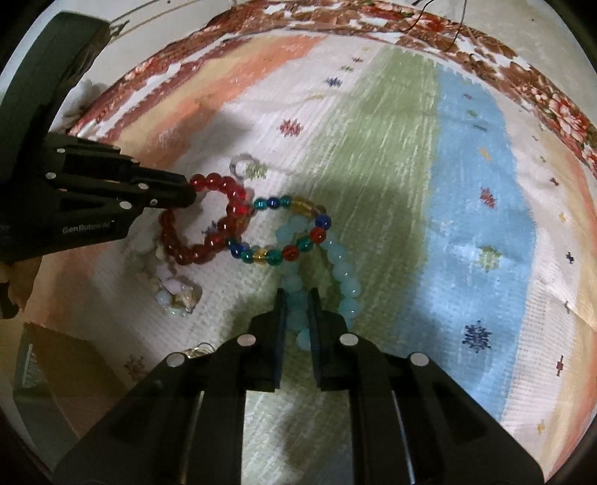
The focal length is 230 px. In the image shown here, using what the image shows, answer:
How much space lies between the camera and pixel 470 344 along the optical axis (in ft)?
0.33

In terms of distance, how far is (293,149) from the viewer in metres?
0.18

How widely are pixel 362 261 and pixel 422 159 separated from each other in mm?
112

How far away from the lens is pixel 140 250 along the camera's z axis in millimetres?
149

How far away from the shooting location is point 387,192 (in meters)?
0.16

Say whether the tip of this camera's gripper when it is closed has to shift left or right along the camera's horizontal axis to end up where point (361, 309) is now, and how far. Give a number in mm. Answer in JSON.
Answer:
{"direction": "right", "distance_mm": 35}

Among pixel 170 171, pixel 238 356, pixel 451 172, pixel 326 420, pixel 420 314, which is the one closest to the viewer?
pixel 238 356

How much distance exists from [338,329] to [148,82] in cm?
58.0

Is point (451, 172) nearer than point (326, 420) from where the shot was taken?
No

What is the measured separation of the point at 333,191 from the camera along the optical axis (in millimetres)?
160

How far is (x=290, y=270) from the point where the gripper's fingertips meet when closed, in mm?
21

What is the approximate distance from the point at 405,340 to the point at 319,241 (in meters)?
0.08

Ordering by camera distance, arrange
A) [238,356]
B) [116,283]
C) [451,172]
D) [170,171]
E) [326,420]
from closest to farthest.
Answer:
[238,356] → [326,420] → [116,283] → [451,172] → [170,171]

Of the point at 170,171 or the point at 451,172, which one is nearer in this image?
the point at 451,172

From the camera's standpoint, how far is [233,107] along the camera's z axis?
0.22 metres

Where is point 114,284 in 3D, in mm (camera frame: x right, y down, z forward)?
(-147, 34, 137)

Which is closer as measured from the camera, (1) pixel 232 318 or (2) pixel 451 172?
(1) pixel 232 318

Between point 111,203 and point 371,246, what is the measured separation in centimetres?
15.0

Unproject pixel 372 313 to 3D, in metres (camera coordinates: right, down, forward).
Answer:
(0.042, 0.041, 0.121)

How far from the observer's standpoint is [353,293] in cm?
12.5

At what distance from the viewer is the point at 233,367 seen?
0.213ft

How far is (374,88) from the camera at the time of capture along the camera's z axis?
0.23 metres

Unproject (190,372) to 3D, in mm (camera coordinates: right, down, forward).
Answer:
(-37, 45, 64)

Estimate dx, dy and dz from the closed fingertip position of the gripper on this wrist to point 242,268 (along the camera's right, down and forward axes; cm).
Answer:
(-3.6, -2.0, 1.0)

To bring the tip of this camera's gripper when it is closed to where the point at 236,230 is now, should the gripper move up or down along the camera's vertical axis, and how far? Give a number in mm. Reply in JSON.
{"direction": "up", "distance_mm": 44}

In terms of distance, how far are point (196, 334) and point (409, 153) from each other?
0.701 ft

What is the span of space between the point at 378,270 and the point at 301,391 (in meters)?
0.08
